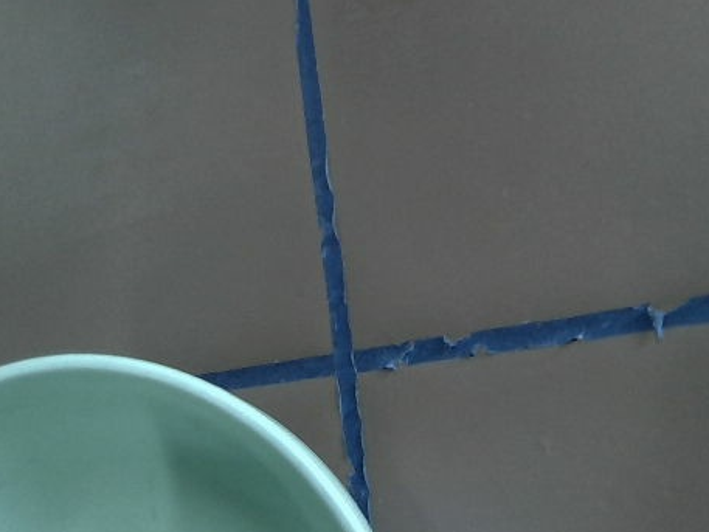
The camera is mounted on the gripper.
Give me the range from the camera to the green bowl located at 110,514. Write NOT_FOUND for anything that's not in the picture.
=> 19.6 centimetres from the camera.
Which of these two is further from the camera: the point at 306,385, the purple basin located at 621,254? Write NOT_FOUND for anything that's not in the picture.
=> NOT_FOUND
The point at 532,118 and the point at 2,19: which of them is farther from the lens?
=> The point at 2,19, I'd say.
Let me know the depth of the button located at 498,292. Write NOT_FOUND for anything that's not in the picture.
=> NOT_FOUND
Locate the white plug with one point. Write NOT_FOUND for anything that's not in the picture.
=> NOT_FOUND
